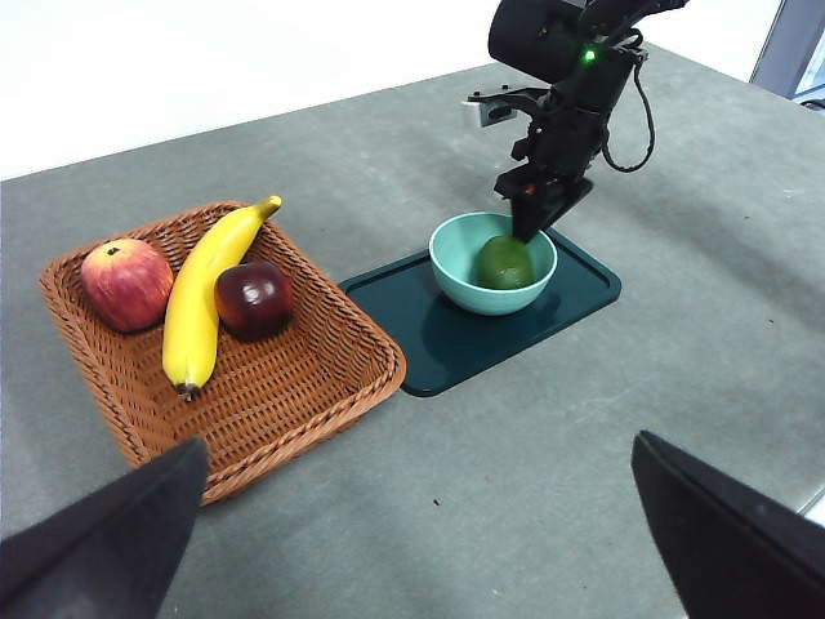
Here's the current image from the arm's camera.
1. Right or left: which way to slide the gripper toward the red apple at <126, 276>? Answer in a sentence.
In the photo, the red apple at <126, 276> is found to the left of the gripper.
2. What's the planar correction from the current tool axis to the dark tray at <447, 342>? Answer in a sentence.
The in-plane displacement from the gripper axis to the dark tray at <447, 342> amounts to 22 mm to the right and 144 mm down.
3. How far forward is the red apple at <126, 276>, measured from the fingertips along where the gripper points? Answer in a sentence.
For the fingertips to be even with the red apple at <126, 276>, the arm must advance 352 mm.
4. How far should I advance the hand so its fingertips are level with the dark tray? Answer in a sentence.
Only counting the approach direction, the dark tray is forward of the fingertip plane by 386 mm.
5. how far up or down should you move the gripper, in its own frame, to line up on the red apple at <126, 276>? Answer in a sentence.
For the arm to point straight at the red apple at <126, 276>, its up/down shift in gripper coordinates is 71 mm down.
